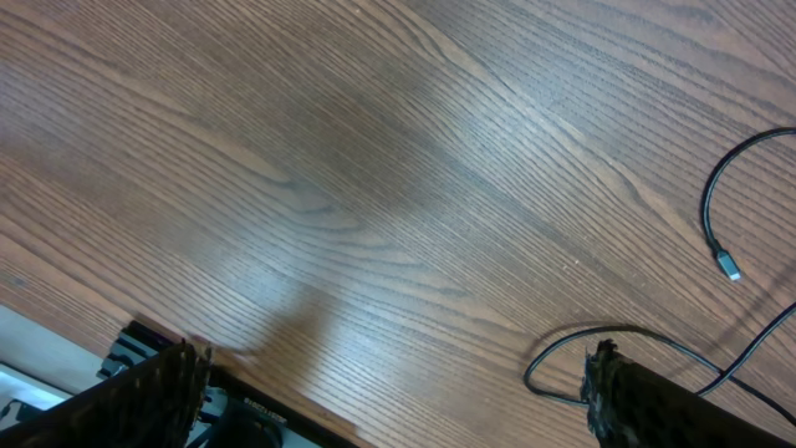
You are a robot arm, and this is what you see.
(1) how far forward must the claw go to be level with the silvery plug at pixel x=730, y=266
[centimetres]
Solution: 22.7 centimetres
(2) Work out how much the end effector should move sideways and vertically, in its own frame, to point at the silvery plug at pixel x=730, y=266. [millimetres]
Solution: 288 millimetres to the right, 114 millimetres down
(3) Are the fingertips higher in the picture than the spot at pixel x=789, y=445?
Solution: yes
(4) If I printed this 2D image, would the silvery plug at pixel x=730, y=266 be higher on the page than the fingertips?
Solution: yes
